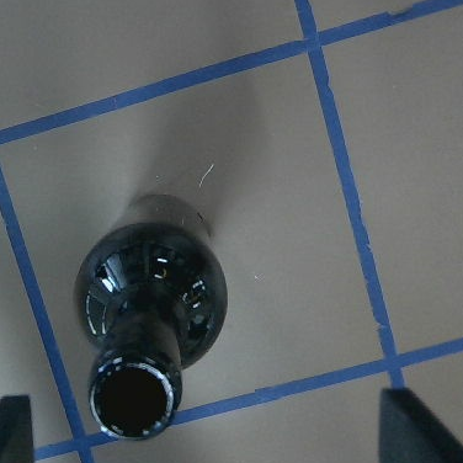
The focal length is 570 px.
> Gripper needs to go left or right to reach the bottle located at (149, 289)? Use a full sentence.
Relative to the end effector, the bottle located at (149, 289) falls on the left.
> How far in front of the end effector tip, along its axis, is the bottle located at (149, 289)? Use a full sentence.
Along where the gripper points, the separation between its tips and the bottle located at (149, 289) is 8.1 centimeters.
